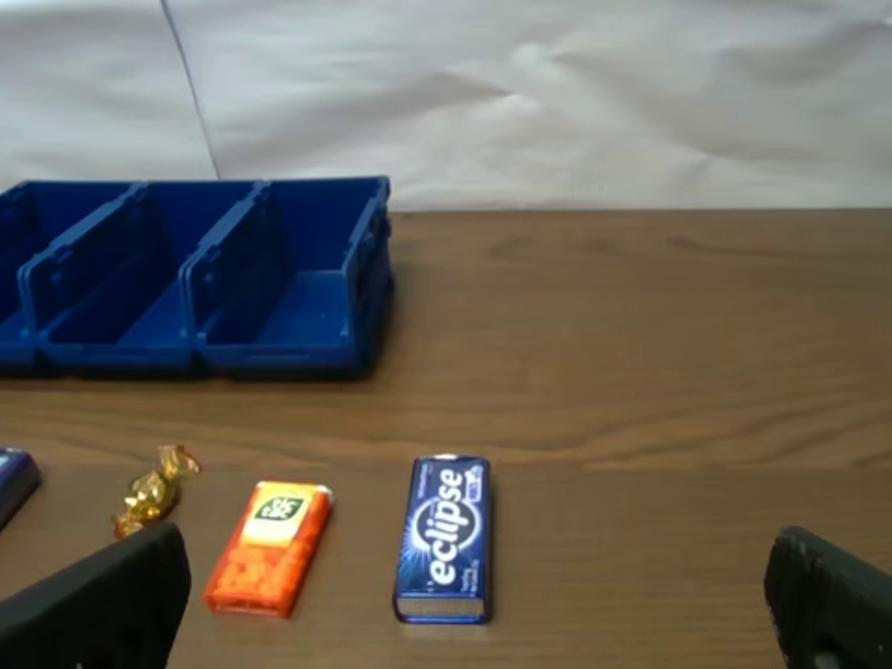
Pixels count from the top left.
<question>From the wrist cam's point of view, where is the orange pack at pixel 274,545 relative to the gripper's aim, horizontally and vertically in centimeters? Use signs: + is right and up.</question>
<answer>[-9.8, -13.9]</answer>
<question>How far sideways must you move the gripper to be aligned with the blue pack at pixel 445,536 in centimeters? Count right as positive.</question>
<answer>-1.9</answer>
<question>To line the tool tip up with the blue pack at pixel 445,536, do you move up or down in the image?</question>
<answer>down</answer>
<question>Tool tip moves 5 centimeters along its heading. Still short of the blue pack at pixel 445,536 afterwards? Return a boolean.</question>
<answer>True</answer>
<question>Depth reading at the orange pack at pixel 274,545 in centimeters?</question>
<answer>27.6</answer>
